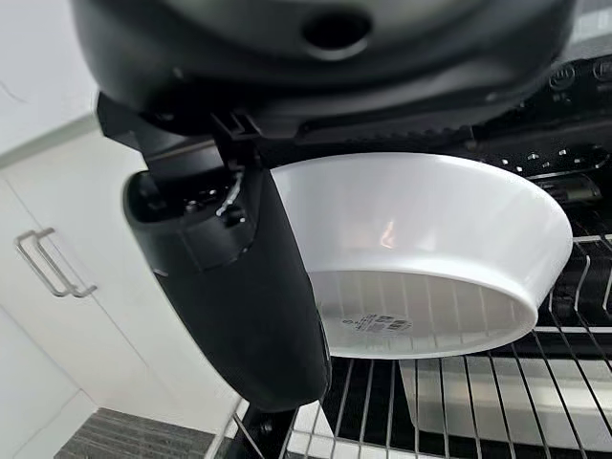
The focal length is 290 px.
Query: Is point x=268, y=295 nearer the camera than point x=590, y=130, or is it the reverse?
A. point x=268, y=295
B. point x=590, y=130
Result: A
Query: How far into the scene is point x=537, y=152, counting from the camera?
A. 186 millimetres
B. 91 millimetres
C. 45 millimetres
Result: A
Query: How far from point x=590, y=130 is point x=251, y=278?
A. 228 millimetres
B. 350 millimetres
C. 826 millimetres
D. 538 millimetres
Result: A
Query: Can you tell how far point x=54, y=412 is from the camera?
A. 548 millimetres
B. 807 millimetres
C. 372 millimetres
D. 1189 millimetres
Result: B
